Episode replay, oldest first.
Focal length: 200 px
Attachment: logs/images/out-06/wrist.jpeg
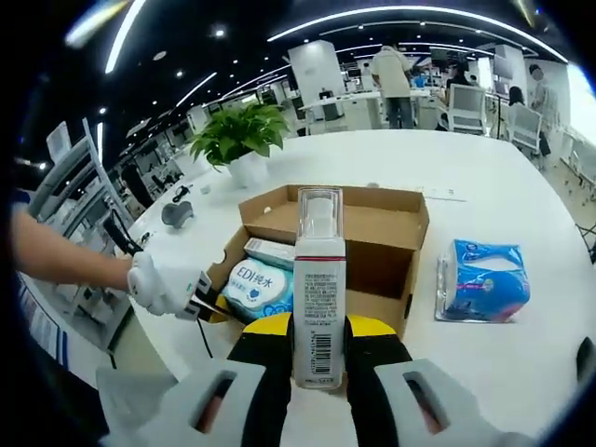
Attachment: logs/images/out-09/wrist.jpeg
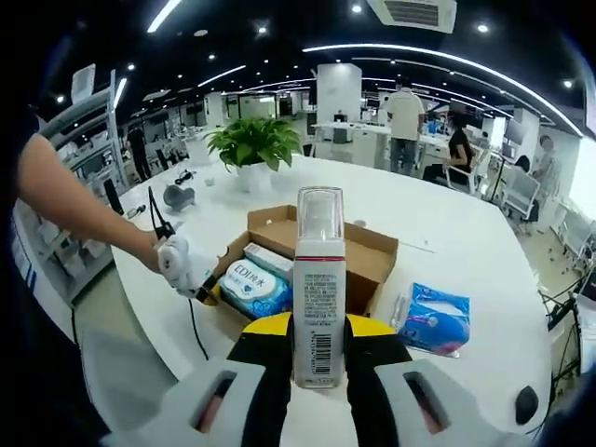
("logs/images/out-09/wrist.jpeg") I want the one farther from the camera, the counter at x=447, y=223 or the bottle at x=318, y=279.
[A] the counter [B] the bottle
A
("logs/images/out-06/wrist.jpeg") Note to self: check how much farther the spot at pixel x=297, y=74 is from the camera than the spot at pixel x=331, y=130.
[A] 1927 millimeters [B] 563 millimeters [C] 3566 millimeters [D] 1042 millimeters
B
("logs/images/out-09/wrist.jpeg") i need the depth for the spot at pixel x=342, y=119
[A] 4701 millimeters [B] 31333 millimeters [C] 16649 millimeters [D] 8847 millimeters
A
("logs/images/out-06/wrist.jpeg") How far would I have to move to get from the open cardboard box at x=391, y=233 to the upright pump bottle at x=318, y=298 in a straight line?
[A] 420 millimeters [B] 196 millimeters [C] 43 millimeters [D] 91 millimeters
B
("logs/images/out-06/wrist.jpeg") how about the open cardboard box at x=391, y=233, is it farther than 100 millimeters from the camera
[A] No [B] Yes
B
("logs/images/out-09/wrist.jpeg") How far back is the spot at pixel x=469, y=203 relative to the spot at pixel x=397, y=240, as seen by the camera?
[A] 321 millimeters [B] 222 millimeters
A
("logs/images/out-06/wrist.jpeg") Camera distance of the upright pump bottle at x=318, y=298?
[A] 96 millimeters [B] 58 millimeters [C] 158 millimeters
A
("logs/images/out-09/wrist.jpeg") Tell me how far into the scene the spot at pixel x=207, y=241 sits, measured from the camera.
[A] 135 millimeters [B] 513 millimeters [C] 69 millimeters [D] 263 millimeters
B
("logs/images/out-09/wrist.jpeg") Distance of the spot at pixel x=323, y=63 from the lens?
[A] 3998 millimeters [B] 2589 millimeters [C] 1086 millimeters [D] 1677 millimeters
A
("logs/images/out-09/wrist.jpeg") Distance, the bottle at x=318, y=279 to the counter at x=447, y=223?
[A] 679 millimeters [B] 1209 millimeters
A
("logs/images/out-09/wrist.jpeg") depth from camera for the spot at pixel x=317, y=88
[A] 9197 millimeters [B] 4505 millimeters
B
